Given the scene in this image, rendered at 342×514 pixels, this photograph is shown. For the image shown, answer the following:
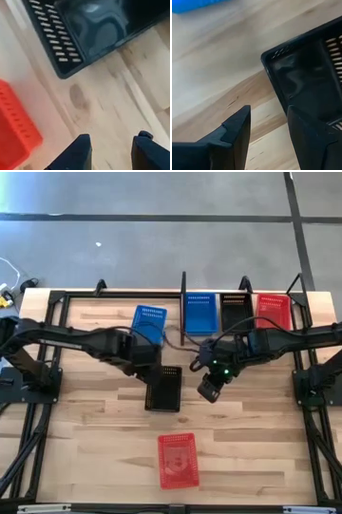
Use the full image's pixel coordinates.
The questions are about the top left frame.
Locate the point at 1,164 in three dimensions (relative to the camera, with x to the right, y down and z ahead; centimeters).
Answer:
(-10.8, 10.2, 33.3)

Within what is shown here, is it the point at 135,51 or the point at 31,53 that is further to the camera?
the point at 31,53

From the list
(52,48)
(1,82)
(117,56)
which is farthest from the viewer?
(1,82)

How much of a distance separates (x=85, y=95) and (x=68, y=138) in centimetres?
5.5

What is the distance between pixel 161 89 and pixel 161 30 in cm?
5.9

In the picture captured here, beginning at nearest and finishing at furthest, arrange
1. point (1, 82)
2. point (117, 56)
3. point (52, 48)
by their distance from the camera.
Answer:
point (52, 48)
point (117, 56)
point (1, 82)

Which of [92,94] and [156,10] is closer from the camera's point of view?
[156,10]

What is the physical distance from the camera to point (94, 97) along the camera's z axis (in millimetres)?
288

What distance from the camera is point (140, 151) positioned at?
3.46 inches

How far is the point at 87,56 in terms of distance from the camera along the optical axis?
29.1 cm

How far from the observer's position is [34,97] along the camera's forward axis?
1.037ft

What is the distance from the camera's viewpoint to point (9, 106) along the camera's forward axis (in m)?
0.281

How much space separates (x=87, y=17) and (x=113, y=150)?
0.148 m

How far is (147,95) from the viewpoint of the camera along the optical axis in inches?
10.48

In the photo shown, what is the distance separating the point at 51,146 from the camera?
30.7cm

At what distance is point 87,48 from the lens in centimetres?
29.1

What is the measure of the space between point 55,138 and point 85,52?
10.6 cm

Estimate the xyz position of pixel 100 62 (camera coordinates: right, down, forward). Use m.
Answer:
(0.017, -0.024, 0.286)

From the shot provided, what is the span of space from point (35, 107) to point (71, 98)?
4.9 centimetres

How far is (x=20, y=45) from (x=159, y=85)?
174mm

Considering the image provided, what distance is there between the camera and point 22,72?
0.323 m

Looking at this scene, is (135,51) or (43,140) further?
(43,140)

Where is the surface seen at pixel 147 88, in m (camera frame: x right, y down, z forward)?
(0.064, 0.004, 0.266)
